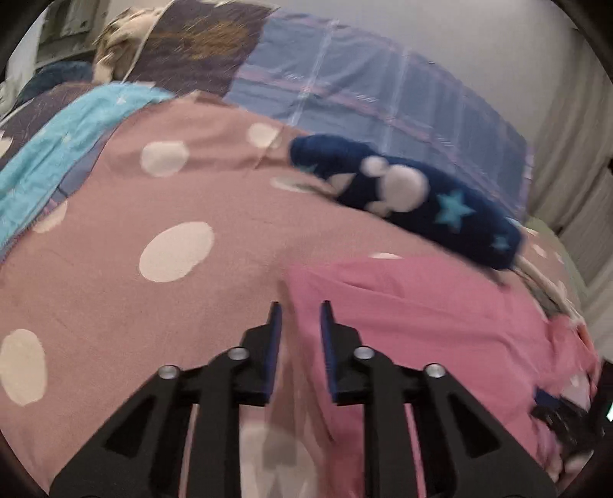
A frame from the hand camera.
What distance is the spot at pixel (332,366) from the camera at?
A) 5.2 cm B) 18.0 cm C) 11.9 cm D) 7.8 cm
D
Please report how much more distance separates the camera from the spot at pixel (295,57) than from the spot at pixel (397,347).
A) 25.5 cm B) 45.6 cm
B
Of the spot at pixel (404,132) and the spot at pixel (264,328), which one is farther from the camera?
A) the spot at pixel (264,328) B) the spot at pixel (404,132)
B
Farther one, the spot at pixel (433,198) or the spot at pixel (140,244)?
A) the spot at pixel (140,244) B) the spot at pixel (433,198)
B
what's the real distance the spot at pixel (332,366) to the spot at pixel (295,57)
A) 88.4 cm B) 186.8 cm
A
